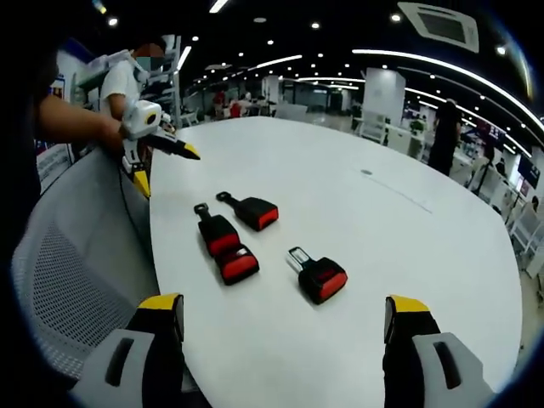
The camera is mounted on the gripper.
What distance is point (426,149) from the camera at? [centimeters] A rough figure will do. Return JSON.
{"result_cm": 207}

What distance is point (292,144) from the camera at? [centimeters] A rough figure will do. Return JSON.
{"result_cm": 80}

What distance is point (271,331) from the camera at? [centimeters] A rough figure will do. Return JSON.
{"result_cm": 17}

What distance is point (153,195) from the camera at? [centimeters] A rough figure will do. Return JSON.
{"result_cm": 40}

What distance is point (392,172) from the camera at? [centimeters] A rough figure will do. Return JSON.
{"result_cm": 58}

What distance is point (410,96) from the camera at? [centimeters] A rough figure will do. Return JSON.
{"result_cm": 326}

